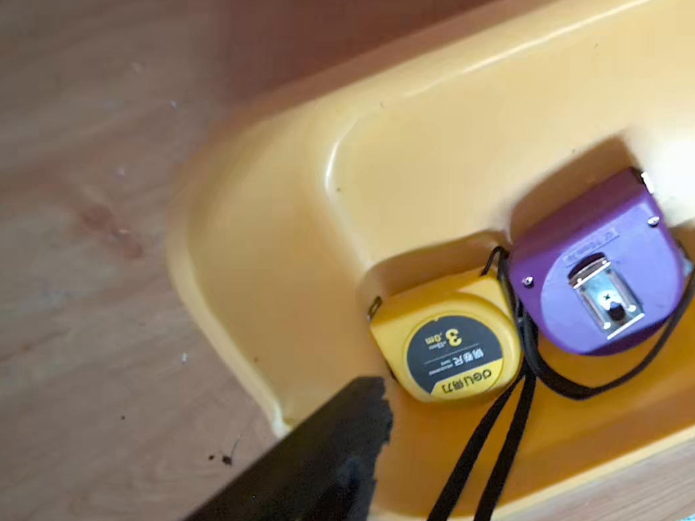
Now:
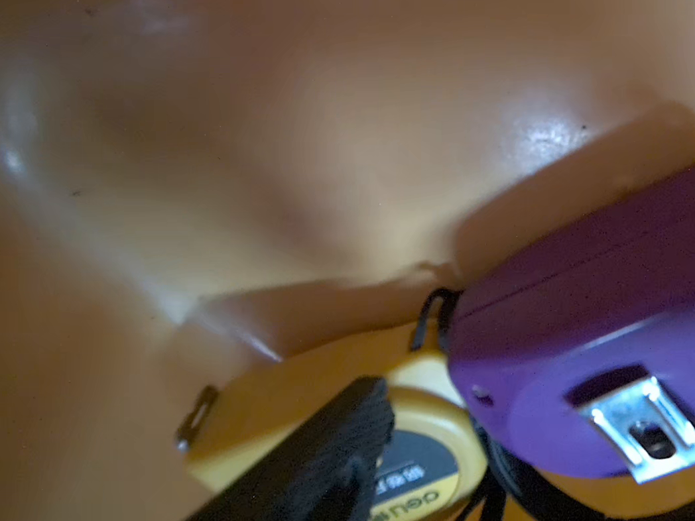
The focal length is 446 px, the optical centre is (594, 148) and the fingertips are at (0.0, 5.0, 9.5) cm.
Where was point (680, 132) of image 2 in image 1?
[619, 153]
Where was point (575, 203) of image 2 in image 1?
[570, 192]
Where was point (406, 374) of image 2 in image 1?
[479, 288]
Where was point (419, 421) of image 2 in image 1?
[483, 316]
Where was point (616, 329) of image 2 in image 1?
[589, 229]
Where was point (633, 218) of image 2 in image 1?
[597, 193]
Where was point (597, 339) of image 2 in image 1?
[580, 236]
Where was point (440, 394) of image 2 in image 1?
[495, 304]
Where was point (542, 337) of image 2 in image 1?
[556, 242]
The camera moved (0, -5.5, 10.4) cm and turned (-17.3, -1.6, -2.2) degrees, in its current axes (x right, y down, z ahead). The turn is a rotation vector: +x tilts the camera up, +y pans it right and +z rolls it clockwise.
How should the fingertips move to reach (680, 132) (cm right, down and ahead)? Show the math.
In image 1: (619, 153)
Lens distortion: small
Corrected for the turn = (619, 153) rotated by (17.3, 1.6, 2.2) degrees = (635, 16)
Disparity in y = 16 - 132 = -116 px
Pixels from centre = 16 - 148 = -132 px
Depth = (focal length * move down - pixels from centre * move ahead) / disparity = (446 * (-5.5) - (-132) * 10.4) / (-116) = (-2453 - (-1372.8)) / (-116) = -1080.2 / (-116) = 9.3 cm
Right of the camera = (x - centre x) * depth / focal length = (680 - 594) * 9.3 / 446 = 1.8 cm
Down from the camera = (y - centre y) * depth / focal length = (132 - 148) * 9.3 / 446 = -0.3 cm
Offset = (right, down, depth) - fingertips = (1.8, -0.3, 9.3) - (0.0, 5.0, 9.5) = (1.8, -5.3, -0.2) cm
Between the fingers? no
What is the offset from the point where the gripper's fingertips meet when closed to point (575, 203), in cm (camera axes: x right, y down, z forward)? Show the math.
In image 1: (570, 192)
Lens distortion: small
Corrected for the turn = (570, 192) rotated by (17.3, 1.6, 2.2) degrees = (583, 55)
Disparity in y = 55 - 203 = -148 px
Pixels from centre = 55 - 148 = -93 px
Depth = (focal length * move down - pixels from centre * move ahead) / disparity = (446 * (-5.5) - (-93) * 10.4) / (-148) = (-2453 - (-967.2)) / (-148) = -1485.8 / (-148) = 10.0 cm
Right of the camera = (x - centre x) * depth / focal length = (575 - 594) * 10.0 / 446 = -0.4 cm
Down from the camera = (y - centre y) * depth / focal length = (203 - 148) * 10.0 / 446 = 1.2 cm
Offset = (right, down, depth) - fingertips = (-0.4, 1.2, 10.0) - (0.0, 5.0, 9.5) = (-0.4, -3.8, 0.5) cm
Between the fingers? no
